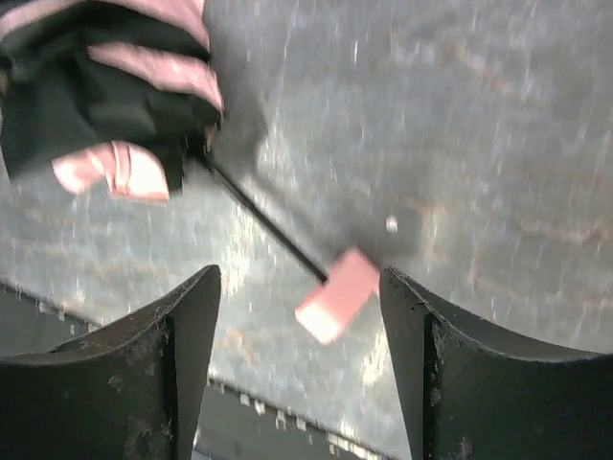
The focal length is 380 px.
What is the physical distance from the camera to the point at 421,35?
0.21 m

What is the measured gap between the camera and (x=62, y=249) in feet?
0.93

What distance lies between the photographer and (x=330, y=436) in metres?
0.26

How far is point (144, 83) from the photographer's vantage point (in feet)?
0.58

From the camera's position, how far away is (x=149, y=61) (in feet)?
0.60

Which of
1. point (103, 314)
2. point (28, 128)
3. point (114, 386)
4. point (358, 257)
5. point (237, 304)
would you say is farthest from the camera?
point (103, 314)

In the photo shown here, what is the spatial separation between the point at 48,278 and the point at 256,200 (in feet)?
0.60

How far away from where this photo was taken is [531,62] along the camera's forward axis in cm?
20.1

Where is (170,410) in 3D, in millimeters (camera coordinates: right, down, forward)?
(-32, 43, 90)

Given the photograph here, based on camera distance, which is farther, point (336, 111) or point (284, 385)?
point (284, 385)

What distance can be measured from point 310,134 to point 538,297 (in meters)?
0.17

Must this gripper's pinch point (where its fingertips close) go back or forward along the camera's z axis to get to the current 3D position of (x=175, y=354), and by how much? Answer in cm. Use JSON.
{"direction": "back", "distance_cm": 5.6}

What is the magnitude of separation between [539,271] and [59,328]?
1.123 ft

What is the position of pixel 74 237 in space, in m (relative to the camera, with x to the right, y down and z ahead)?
(-0.172, 0.004, 0.278)

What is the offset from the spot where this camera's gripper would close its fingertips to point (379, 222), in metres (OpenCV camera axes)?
(0.048, -0.023, 0.081)

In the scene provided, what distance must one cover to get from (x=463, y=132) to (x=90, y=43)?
0.20m

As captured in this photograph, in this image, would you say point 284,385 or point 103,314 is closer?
point 284,385

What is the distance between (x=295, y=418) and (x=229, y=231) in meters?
0.14

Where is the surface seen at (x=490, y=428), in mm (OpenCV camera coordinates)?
(32, 34, 64)

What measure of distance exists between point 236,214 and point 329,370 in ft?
0.40

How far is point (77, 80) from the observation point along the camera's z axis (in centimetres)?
17.3

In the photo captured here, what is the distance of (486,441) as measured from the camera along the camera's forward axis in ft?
0.22

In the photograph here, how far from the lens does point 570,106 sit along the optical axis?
0.657 ft

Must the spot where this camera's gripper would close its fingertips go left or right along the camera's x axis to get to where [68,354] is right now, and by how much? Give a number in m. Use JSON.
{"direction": "left", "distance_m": 0.042}

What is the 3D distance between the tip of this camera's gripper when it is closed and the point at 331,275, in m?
0.06

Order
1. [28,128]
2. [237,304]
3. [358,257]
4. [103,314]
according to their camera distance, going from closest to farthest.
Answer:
[28,128] < [358,257] < [237,304] < [103,314]

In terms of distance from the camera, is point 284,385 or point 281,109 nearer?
point 281,109
